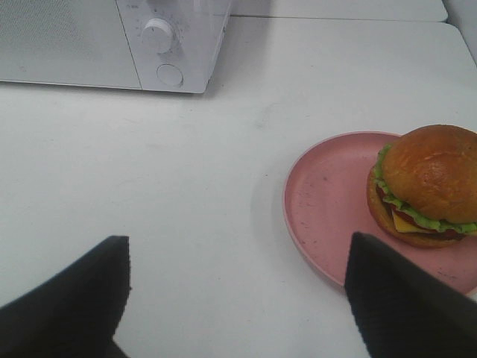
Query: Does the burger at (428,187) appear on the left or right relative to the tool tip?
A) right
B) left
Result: A
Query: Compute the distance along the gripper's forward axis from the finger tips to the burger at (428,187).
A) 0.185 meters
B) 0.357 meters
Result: A
